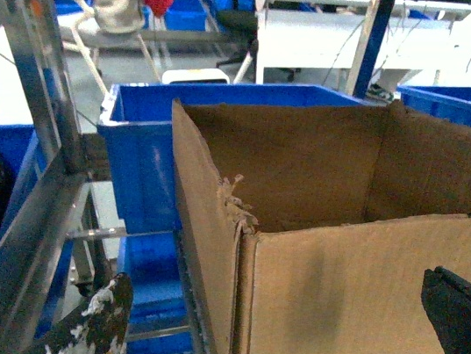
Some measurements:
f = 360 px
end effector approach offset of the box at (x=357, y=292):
3 inches.
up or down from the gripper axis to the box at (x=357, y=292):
Down.
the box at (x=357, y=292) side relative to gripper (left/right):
Right.
